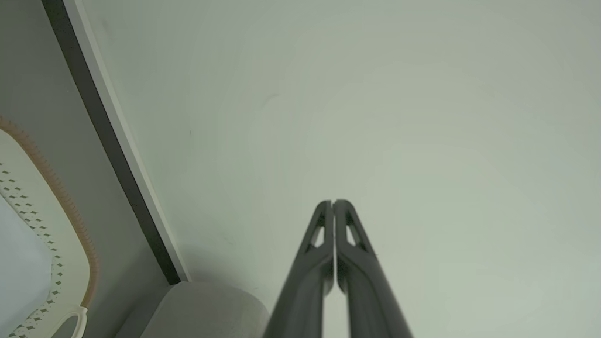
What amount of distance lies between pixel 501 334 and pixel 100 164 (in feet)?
4.04

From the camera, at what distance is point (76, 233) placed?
1.365 ft

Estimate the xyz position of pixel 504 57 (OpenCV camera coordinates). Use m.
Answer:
(0.347, -0.193, 0.463)

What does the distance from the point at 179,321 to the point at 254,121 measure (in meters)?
0.45

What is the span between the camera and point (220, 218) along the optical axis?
2.350ft

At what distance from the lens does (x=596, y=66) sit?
0.44m

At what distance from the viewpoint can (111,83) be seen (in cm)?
57.6

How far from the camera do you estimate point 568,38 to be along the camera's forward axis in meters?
0.43

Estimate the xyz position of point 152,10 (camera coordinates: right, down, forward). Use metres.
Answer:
(-0.244, -0.263, 0.502)

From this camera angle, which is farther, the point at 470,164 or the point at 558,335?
the point at 558,335

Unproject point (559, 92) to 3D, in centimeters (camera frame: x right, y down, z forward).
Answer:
(46.8, -14.2, 47.4)

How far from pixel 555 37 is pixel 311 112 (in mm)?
434

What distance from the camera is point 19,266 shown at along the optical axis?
1.300ft

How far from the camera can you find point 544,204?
0.59 metres

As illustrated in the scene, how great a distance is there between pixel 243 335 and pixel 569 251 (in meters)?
0.82

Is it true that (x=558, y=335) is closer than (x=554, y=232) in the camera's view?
No

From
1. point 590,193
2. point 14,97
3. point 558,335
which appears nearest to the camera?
point 14,97

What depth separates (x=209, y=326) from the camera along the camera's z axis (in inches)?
23.43

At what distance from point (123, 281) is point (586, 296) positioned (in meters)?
1.25

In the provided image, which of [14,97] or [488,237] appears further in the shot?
[488,237]

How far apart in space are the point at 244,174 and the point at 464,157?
0.47 meters

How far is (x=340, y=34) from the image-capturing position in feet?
1.58

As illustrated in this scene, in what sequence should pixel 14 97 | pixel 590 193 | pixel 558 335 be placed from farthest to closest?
1. pixel 558 335
2. pixel 590 193
3. pixel 14 97
